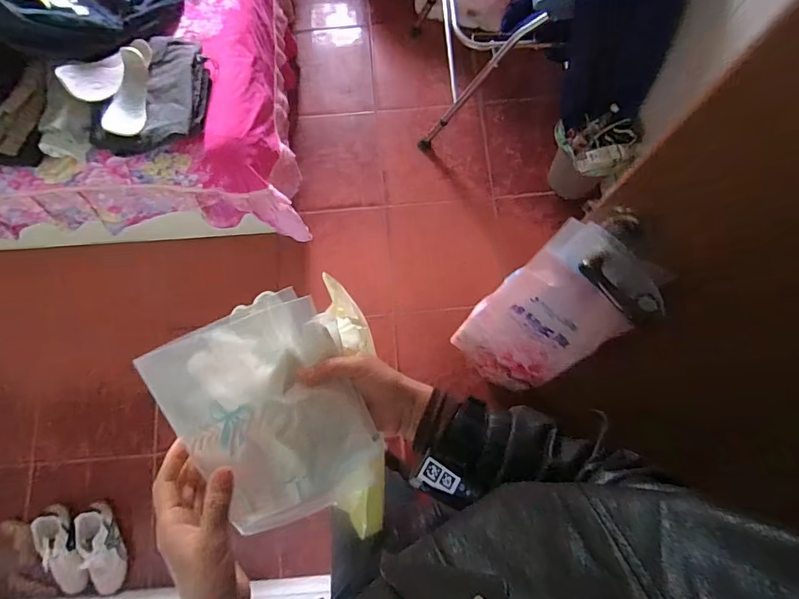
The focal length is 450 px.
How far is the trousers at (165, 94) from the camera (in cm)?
109.3
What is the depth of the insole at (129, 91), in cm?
106.1
